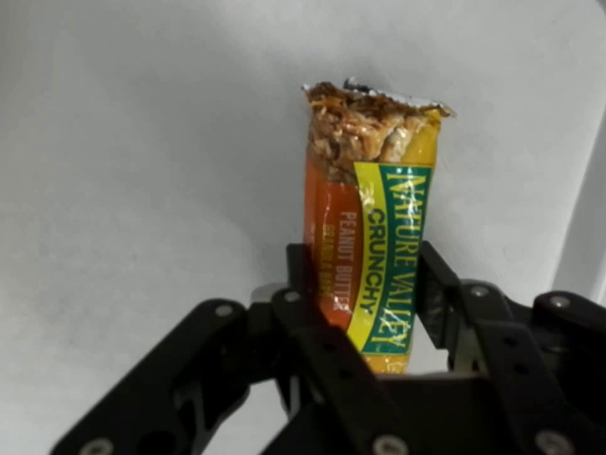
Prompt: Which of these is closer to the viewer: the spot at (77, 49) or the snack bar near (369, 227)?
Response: The nearer one is the snack bar near (369, 227).

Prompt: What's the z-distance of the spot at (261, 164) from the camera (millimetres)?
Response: Roughly 193 millimetres.

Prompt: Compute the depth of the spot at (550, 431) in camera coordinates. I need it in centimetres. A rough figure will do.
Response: It's 7 centimetres away.

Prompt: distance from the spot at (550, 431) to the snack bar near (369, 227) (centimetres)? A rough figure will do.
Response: Straight line: 8 centimetres.

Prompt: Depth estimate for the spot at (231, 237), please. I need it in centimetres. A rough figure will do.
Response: It's 20 centimetres away.

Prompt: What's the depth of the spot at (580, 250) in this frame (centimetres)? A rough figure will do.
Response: Its depth is about 21 centimetres.

